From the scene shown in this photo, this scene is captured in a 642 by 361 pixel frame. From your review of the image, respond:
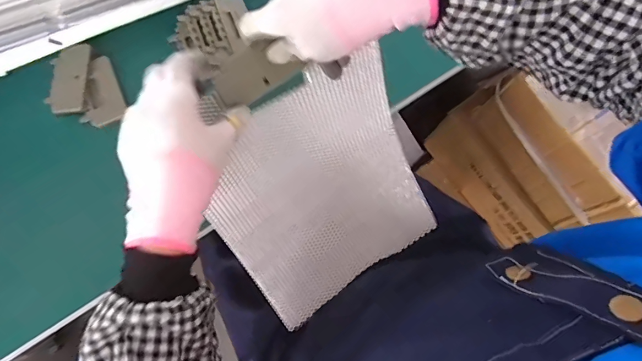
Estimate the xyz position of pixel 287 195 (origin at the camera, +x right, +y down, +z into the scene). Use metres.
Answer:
(-0.044, 0.019, 0.531)

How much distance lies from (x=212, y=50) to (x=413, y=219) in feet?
1.165

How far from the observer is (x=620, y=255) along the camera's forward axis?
258mm

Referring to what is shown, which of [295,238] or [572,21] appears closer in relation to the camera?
[572,21]

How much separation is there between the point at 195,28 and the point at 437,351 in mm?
456

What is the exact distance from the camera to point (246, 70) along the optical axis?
1.261ft

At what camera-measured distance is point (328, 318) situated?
492 millimetres

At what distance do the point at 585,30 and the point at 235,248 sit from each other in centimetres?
41.4

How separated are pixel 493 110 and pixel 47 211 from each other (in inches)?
30.20

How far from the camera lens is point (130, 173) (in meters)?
0.330

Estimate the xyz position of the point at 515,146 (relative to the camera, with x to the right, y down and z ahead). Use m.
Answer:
(0.347, -0.061, 0.734)

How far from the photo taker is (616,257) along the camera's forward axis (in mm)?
259

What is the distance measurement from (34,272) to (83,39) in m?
0.368

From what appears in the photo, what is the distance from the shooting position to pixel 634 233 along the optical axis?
26.3cm

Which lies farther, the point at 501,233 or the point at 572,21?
the point at 501,233

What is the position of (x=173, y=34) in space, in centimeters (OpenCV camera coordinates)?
(-19.2, -19.0, 53.6)

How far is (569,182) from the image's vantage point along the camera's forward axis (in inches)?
26.60

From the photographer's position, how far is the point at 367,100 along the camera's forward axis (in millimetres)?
499

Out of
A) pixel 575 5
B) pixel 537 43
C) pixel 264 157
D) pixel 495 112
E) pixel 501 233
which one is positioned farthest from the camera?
pixel 501 233

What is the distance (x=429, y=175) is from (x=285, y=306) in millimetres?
617

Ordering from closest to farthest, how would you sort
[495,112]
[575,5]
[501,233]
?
[575,5] → [495,112] → [501,233]

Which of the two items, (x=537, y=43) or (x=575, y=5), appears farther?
(x=537, y=43)

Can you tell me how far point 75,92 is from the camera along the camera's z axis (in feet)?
1.658
